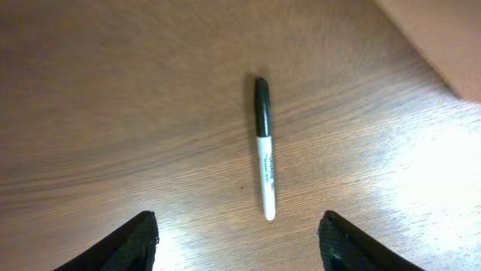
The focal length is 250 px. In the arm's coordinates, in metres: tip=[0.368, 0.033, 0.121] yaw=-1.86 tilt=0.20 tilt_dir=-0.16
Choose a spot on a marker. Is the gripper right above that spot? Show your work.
Marker: pixel (261, 101)
Going straight down, the gripper lands at: (244, 136)
Error right in the image ≈ 0.014 m
Error up in the image ≈ 0.033 m
Image right, in the arm's axes = (cos(yaw), sin(yaw)) = (cos(-1.86), sin(-1.86)) = (-0.285, -0.958)
Image up, in the arm's axes = (-sin(yaw), cos(yaw)) = (0.958, -0.285)
Move = error right × image right + error up × image up = 0.014 × (-0.285, -0.958) + 0.033 × (0.958, -0.285) = (0.028, -0.023) m
New position = tip + move = (0.368, 0.033) + (0.028, -0.023) = (0.396, 0.010) m
Distance to move = √(0.028² + (-0.023)²) = 0.036 m
Lined up (within 0.02 m)? 0.036 ≥ 0.02, so no
